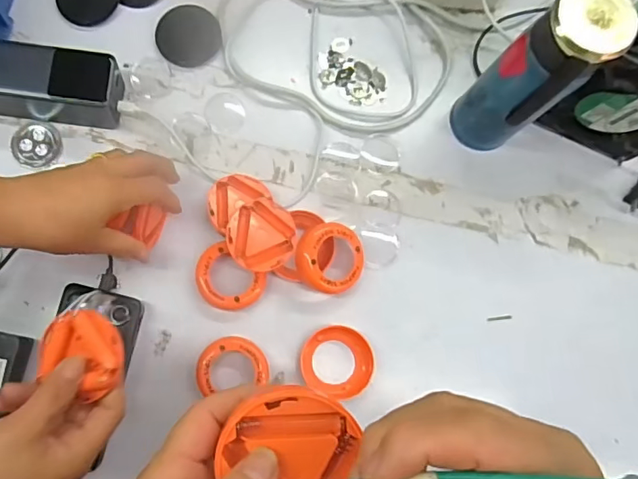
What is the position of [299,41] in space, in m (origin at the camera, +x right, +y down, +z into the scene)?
(-0.025, -0.204, 0.548)

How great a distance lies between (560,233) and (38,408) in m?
0.51

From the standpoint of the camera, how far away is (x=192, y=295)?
0.47 meters

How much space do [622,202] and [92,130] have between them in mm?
542

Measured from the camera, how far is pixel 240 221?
457 mm

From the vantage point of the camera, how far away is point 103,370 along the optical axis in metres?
0.32

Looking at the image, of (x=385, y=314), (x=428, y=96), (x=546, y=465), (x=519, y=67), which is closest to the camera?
(x=546, y=465)

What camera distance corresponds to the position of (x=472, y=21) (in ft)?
1.89

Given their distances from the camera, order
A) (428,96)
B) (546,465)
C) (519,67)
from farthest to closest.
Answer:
1. (428,96)
2. (519,67)
3. (546,465)

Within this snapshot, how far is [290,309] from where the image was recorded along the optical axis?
19.05 inches

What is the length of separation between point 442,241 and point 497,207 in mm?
70

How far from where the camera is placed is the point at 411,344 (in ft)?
1.65

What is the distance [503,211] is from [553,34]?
185 millimetres

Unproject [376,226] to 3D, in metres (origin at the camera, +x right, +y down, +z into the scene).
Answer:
(0.053, -0.010, 0.520)

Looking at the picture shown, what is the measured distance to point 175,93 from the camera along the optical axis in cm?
51.3

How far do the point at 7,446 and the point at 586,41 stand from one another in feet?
1.57

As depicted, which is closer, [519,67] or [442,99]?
[519,67]

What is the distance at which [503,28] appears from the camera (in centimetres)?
55.3

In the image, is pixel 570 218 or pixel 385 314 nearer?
pixel 385 314

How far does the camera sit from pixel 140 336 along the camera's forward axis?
0.45 meters

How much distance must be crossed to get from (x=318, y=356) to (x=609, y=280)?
0.30 metres

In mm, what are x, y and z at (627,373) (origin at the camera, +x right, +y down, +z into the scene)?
(298, 136, 538)

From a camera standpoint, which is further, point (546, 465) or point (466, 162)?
point (466, 162)
